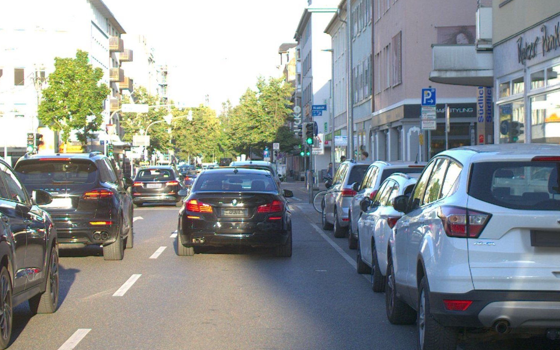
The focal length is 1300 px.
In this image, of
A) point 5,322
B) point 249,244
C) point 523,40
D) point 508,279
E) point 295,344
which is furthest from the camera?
point 523,40

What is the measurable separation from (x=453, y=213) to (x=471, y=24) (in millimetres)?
42904

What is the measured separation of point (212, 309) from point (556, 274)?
548 centimetres

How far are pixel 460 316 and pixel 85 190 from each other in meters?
11.0

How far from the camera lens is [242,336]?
11.7 meters

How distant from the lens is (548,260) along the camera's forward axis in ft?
29.8

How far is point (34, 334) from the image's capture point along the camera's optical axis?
11.6 m

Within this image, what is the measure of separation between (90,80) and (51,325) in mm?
58093

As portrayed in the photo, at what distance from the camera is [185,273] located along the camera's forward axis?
17965 mm

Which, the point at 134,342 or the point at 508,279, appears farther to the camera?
the point at 134,342

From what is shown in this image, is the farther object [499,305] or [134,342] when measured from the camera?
[134,342]

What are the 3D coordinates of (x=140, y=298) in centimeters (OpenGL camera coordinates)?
(-161, -142, -1504)

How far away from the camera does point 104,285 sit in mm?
16486

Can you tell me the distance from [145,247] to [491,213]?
15.1 metres

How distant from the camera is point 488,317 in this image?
29.7ft

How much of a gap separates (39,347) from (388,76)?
5285 centimetres

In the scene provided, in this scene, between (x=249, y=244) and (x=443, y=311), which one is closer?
(x=443, y=311)

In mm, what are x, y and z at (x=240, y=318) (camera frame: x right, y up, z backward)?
(-399, -1432, -13049)

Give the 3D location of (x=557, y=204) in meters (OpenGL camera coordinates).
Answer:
(1.92, -0.21, -9.10)

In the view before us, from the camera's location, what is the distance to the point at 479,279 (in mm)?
9120

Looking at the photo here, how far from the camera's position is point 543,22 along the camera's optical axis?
2891cm

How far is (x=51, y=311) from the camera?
1298 cm

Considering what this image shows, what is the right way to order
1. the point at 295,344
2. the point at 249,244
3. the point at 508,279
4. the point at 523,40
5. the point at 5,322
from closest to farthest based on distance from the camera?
the point at 508,279 < the point at 5,322 < the point at 295,344 < the point at 249,244 < the point at 523,40
